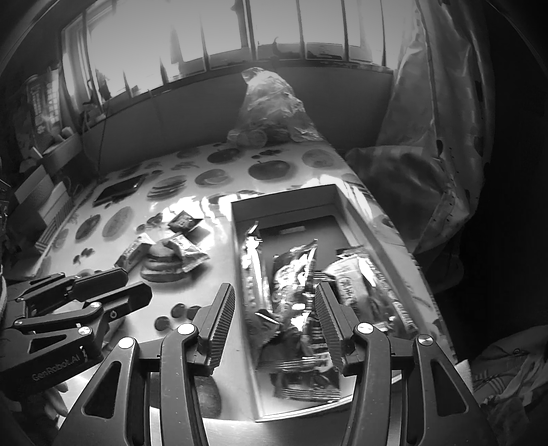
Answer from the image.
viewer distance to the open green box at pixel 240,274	19.9 cm
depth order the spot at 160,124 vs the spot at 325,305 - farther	The spot at 160,124
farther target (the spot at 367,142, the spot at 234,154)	The spot at 367,142
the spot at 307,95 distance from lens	51.8 cm
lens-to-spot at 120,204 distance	38.7 cm
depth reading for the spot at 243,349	14.1 cm
